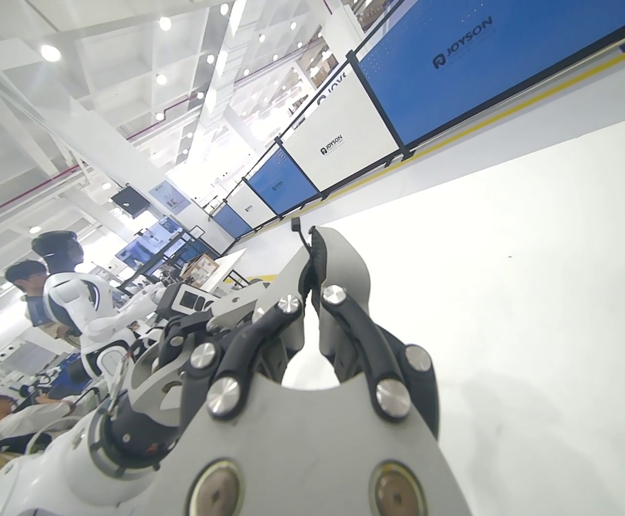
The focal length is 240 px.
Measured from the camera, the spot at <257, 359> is 0.07 m away.
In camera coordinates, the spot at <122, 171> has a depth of 3.77 m.
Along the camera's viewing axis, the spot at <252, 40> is 4.41 m out.
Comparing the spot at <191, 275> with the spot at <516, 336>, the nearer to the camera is the spot at <516, 336>.
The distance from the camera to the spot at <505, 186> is 0.34 m.
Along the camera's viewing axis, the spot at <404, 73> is 1.85 m out.
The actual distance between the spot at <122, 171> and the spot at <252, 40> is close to 3.59 m.
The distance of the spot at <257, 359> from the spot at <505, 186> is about 0.43 m.
